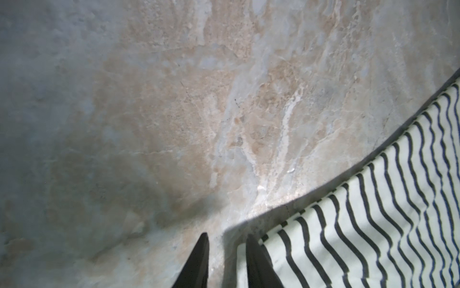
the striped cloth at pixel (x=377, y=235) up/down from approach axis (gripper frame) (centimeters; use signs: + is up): -5
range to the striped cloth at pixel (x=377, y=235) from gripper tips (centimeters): 16
